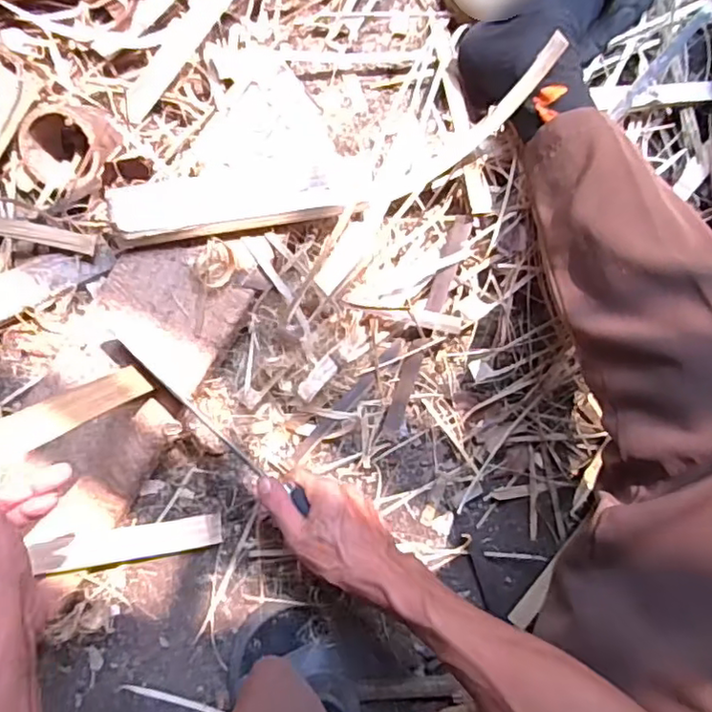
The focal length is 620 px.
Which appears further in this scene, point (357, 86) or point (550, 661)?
point (357, 86)

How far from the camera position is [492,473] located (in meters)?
0.64

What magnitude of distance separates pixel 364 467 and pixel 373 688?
212mm

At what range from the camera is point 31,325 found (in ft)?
2.02

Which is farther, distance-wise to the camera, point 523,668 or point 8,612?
point 523,668

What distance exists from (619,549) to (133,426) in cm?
41.5

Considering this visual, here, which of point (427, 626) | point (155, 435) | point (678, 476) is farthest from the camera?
point (155, 435)

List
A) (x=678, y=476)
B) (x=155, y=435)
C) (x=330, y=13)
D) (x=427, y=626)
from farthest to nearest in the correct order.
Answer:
(x=330, y=13) > (x=155, y=435) > (x=427, y=626) > (x=678, y=476)

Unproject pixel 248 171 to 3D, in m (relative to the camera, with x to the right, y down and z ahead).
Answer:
(-0.096, -0.169, 0.583)

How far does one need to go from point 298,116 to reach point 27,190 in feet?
0.87

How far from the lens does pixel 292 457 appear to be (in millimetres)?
618

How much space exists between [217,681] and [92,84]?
0.59m

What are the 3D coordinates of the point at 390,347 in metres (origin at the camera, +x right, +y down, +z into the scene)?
(0.036, -0.009, 0.619)

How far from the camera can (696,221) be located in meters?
0.46

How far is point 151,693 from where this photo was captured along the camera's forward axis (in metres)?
0.61

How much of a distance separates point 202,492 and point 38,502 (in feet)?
0.69

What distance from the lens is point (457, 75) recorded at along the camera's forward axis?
2.016 ft

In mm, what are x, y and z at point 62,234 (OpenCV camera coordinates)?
(-270, -113, 611)

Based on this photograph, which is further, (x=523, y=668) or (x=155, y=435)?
(x=155, y=435)

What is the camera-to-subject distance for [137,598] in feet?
2.02

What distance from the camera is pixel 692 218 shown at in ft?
1.53

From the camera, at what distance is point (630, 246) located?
1.478ft

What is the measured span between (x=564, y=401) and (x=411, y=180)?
278 millimetres
